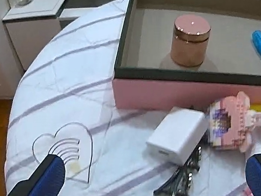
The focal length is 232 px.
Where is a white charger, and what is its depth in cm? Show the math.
Location: (177, 135)
Opposite edges: (162, 158), (193, 110)
Span in pixels = √((193 - 162)² + (158 - 110)²) = 57 px
Actual span ≈ 5.5 cm
Depth = focal length · actual span / span in pixels = 232 · 5.5 / 57 = 22.4 cm
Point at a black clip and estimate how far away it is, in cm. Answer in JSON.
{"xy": [181, 180], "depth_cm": 19.5}
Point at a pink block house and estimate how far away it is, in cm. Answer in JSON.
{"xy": [228, 124], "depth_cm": 22.2}
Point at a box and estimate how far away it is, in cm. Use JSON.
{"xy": [226, 94], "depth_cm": 23.3}
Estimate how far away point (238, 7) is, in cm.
39.4
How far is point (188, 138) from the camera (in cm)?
20.2
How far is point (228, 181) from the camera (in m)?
0.203
